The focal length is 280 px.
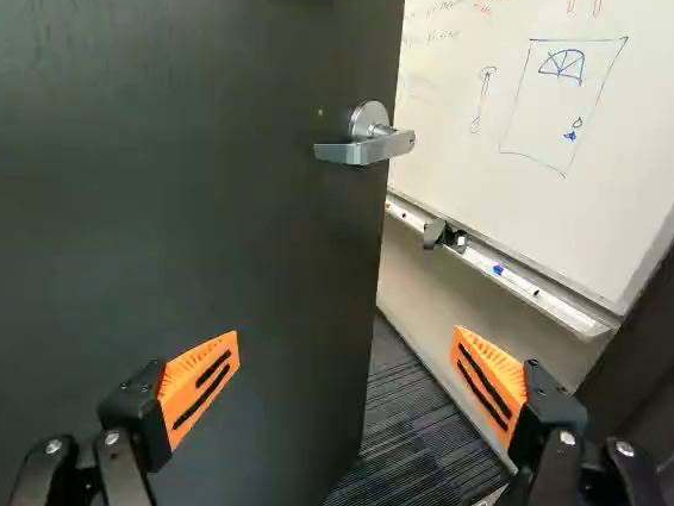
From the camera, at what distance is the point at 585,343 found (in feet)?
2.242

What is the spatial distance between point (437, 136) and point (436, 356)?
2.912 feet

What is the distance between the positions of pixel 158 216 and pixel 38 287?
94mm

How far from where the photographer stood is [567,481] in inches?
3.29

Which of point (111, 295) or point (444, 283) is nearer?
point (111, 295)

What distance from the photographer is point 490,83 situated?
707 mm

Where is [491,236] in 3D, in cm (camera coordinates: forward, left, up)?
(76.5, -41.6, 4.4)

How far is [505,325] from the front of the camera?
2.929 ft

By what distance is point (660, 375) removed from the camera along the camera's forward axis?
0.236 metres

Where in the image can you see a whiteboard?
[543, 105]

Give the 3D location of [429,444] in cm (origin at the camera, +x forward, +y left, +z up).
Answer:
(97.5, -33.4, -69.5)

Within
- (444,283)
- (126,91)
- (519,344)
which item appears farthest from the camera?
(444,283)

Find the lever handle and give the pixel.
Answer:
(364, 137)

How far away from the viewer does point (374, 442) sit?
976 mm

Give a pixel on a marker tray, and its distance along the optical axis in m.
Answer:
(513, 280), 0.682 m

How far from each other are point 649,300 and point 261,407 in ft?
1.612

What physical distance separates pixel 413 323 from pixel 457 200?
2.308 ft

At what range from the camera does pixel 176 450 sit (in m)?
0.331

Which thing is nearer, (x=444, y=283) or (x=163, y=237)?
(x=163, y=237)

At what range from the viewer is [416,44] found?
92.0cm
